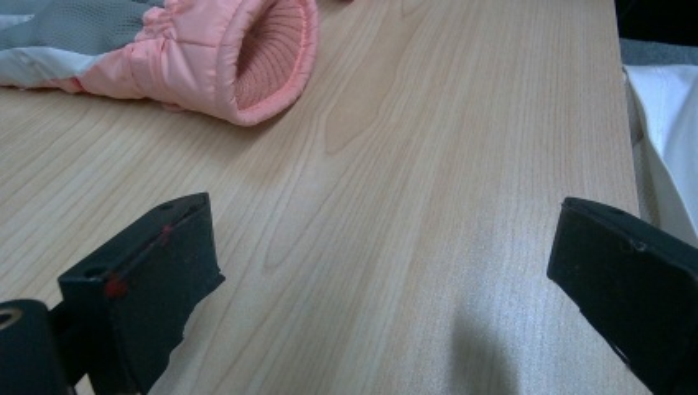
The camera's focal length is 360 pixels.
From the look of it, the spot at (246,27) is 14.0 centimetres from the camera.
The straight-line distance between the spot at (377,78) and the spot at (246,27) is 7.8 centimetres.
The spot at (377,78) is more remote from the camera than the spot at (132,65) by 3.6 centimetres.
The camera is separated from the spot at (204,157) by 16.2 centimetres.
From the lens, the spot at (410,40) is about 21.6 centimetres away.
